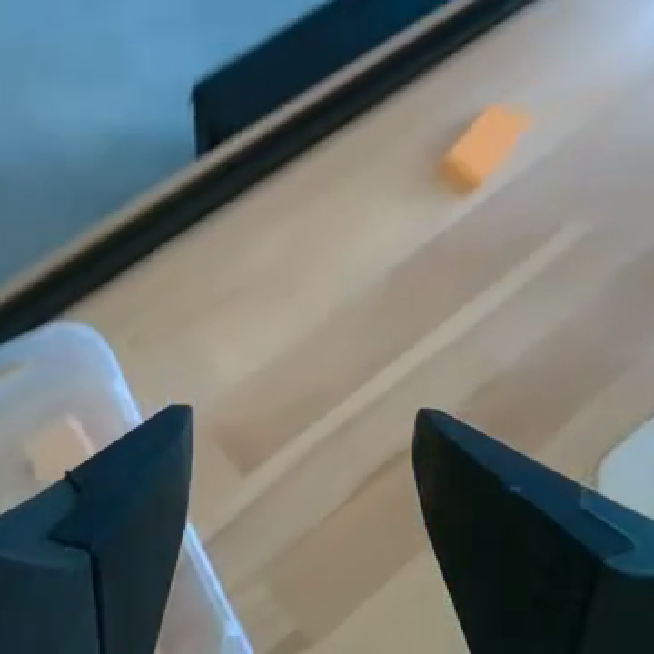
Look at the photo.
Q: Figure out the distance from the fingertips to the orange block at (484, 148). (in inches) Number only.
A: 14.9
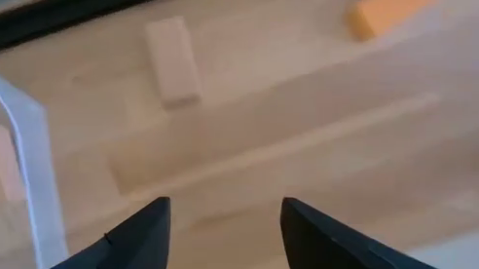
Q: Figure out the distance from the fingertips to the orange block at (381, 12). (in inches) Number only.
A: 10.8
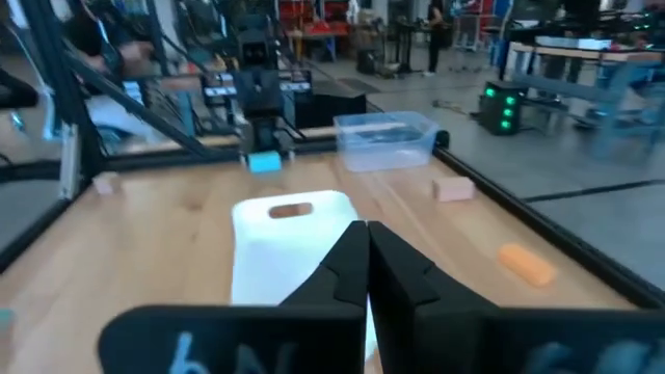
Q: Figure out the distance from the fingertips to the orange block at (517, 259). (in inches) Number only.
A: 15.2
